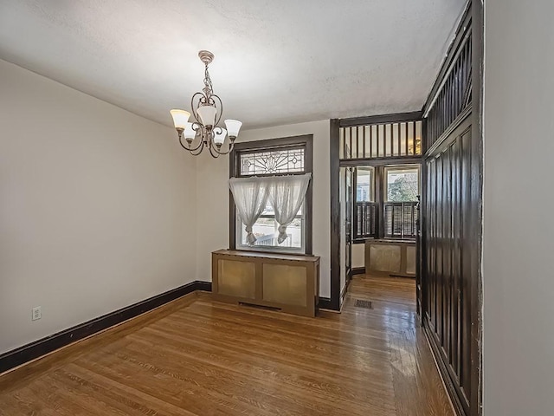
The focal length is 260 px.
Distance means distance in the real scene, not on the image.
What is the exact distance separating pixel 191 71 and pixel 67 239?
2158mm

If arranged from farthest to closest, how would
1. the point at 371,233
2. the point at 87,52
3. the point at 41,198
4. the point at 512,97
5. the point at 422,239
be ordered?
the point at 371,233
the point at 422,239
the point at 41,198
the point at 87,52
the point at 512,97

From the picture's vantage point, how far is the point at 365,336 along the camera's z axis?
9.63 feet

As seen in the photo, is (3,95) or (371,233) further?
(371,233)

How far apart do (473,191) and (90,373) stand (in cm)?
322

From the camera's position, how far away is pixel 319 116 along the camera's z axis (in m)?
3.65

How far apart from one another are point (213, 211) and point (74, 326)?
234cm

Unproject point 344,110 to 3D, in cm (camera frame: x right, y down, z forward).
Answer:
(89, -127, 342)

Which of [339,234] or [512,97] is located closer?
[512,97]

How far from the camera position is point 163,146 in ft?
13.0

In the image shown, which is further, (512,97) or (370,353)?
(370,353)

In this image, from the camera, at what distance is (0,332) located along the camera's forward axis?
89.8 inches

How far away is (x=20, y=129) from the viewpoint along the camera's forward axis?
238 centimetres

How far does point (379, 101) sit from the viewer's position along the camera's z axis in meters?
3.13

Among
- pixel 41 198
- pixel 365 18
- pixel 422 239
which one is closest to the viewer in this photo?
pixel 365 18

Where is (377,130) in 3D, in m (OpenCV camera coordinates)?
(1.45, -1.11, 3.77)

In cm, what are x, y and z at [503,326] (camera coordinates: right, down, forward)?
(92, 48, 106)

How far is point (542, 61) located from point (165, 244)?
13.8ft

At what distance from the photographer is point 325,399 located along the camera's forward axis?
1963 mm

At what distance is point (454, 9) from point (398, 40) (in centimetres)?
38

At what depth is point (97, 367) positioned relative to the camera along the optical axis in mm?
2363

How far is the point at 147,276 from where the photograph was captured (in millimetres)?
3709

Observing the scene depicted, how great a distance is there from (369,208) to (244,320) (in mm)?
3575
